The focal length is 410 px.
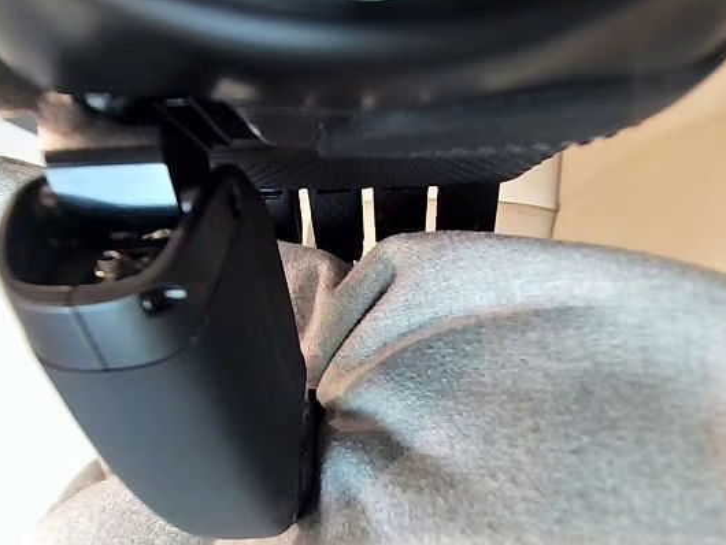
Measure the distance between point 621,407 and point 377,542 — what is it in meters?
0.048

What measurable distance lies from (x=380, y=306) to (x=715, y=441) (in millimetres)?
60

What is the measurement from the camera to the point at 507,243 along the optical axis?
3.20 inches

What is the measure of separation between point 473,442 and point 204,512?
4.7 cm

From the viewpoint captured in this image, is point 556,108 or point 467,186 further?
point 467,186

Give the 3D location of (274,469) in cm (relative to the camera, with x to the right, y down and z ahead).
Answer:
(-1.4, 3.2, 6.4)

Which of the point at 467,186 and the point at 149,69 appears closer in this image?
the point at 149,69

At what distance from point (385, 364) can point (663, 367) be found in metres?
0.049

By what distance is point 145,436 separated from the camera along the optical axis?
53 mm

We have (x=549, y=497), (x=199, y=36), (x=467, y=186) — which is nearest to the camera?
(x=199, y=36)

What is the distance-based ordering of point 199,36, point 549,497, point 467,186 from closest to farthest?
point 199,36
point 549,497
point 467,186

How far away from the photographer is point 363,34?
0.143ft

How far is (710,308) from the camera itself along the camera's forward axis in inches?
3.00

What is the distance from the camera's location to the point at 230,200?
5.6cm

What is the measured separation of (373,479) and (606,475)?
1.50 inches

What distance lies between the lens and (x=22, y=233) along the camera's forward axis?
0.052 meters

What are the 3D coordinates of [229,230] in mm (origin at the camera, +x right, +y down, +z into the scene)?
(-18, -6, 55)

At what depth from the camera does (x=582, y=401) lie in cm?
7.3

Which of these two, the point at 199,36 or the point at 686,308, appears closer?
the point at 199,36

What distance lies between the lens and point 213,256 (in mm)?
52

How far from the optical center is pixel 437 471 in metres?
0.070

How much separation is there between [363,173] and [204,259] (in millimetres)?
38

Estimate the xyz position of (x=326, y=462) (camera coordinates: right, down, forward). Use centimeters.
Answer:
(-0.7, 3.5, 7.4)
